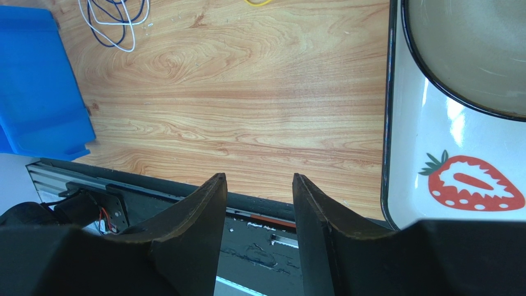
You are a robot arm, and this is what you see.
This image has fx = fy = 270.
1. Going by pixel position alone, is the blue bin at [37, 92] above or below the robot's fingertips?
In the frame, the blue bin at [37, 92] is above the robot's fingertips.
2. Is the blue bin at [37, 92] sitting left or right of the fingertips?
It's left for the blue bin.
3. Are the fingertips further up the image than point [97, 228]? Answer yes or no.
Yes.
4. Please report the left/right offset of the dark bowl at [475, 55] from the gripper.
That's 0.129 m to the right.
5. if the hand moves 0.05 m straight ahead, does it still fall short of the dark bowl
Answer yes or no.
Yes
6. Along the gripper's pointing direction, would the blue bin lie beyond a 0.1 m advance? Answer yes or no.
Yes
